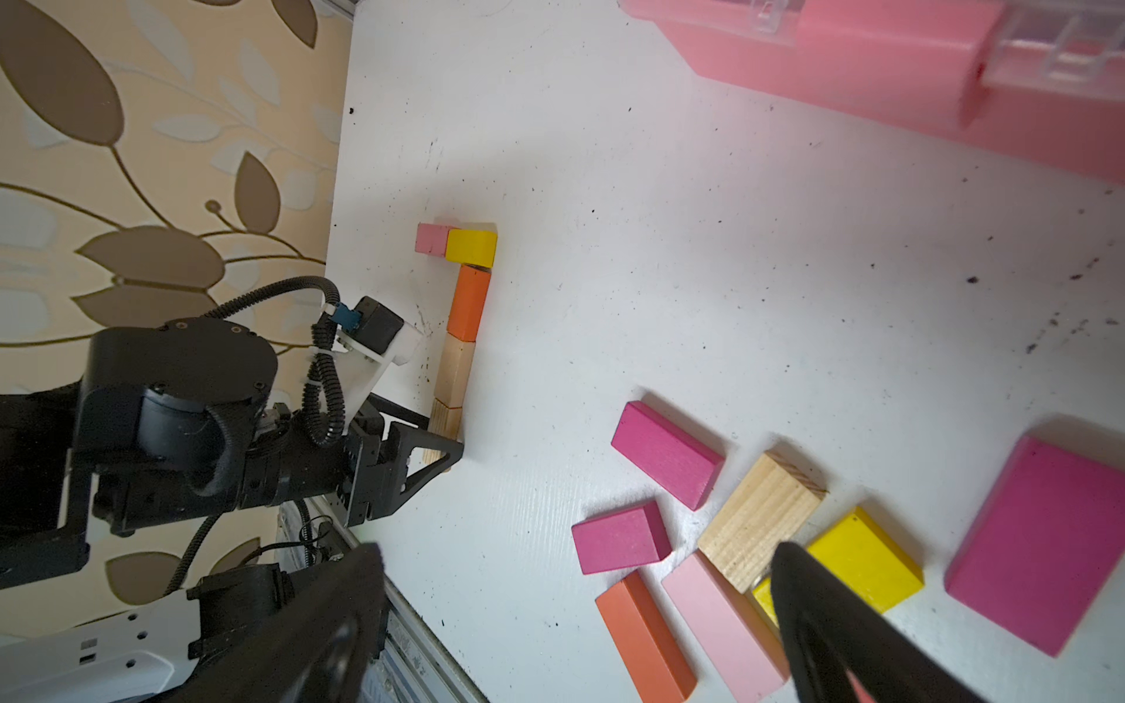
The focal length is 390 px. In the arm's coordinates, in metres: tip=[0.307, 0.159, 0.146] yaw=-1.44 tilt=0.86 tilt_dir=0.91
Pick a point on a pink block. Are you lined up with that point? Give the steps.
Pink block: pixel (1029, 560)
Going straight down, the gripper lands at: (735, 480)
Offset right in the image ≈ 0.095 m
Offset up in the image ≈ -0.012 m
Image right, in the arm's axes = (cos(yaw), sin(yaw)) = (cos(-1.44), sin(-1.44)) = (0.130, -0.991)
Image up, in the arm's axes = (-sin(yaw), cos(yaw)) = (0.991, 0.130)
Move = offset right · image right + offset up · image up = 0.095 · (0.130, -0.991) + (-0.012) · (0.991, 0.130) = (0.000, -0.096) m
New position = tip + move = (0.307, 0.159) + (0.000, -0.096) = (0.307, 0.063) m
Distance to move = √(0.000² + (-0.096)²) = 0.096 m
Lined up (within 0.02 m)? 0.096 ≥ 0.02, so no
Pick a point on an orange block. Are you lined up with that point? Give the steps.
Orange block: pixel (650, 652)
Going straight down, the gripper lands at: (735, 480)
Offset right in the image ≈ -0.049 m
Offset up in the image ≈ -0.094 m
Image right, in the arm's axes = (cos(yaw), sin(yaw)) = (cos(-1.44), sin(-1.44)) = (0.130, -0.991)
Image up, in the arm's axes = (-sin(yaw), cos(yaw)) = (0.991, 0.130)
Move = offset right · image right + offset up · image up = -0.049 · (0.130, -0.991) + (-0.094) · (0.991, 0.130) = (-0.100, 0.036) m
New position = tip + move = (0.307, 0.159) + (-0.100, 0.036) = (0.207, 0.195) m
Distance to move = √((-0.100)² + 0.036²) = 0.106 m
Lined up (within 0.02 m)? 0.106 ≥ 0.02, so no
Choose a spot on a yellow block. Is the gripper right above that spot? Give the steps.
Yellow block: pixel (857, 552)
Going straight down, the gripper lands at: (735, 480)
Offset right in the image ≈ 0.048 m
Offset up in the image ≈ -0.020 m
Image right, in the arm's axes = (cos(yaw), sin(yaw)) = (cos(-1.44), sin(-1.44)) = (0.130, -0.991)
Image up, in the arm's axes = (-sin(yaw), cos(yaw)) = (0.991, 0.130)
Move = offset right · image right + offset up · image up = 0.048 · (0.130, -0.991) + (-0.020) · (0.991, 0.130) = (-0.014, -0.050) m
New position = tip + move = (0.307, 0.159) + (-0.014, -0.050) = (0.293, 0.109) m
Distance to move = √((-0.014)² + (-0.050)²) = 0.052 m
Lined up (within 0.02 m)? 0.052 ≥ 0.02, so no
